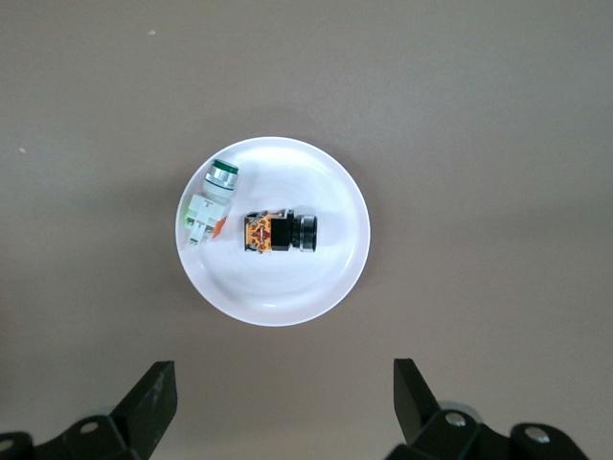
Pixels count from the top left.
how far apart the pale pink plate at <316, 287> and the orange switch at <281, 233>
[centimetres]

7.6 centimetres.

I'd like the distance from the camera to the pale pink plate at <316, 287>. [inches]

14.9 inches.

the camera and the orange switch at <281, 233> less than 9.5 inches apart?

No.

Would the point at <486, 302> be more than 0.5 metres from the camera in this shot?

No.

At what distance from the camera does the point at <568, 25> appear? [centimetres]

32.7 centimetres.

